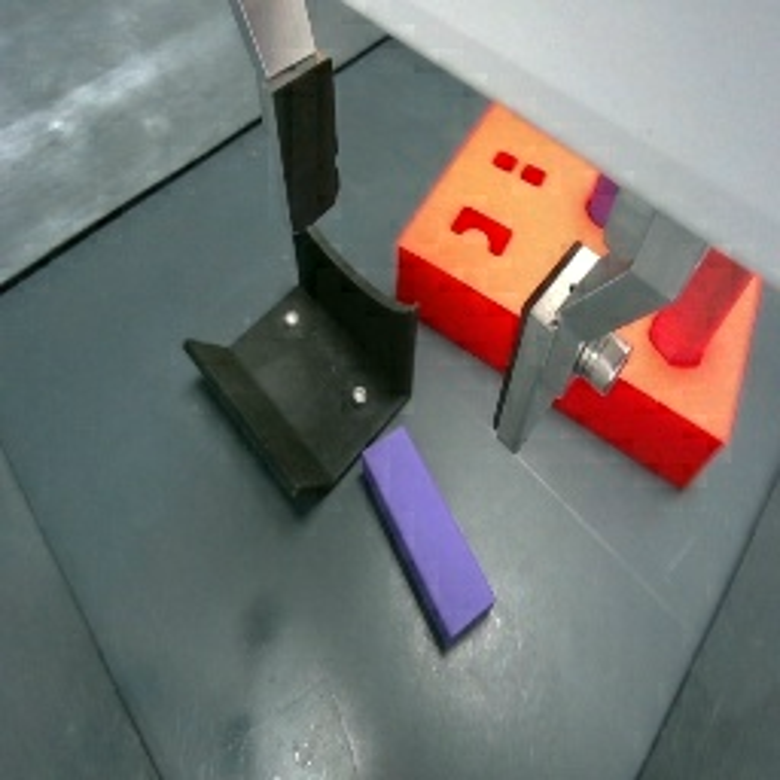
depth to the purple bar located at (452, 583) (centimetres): 27.0
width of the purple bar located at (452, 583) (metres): 0.037
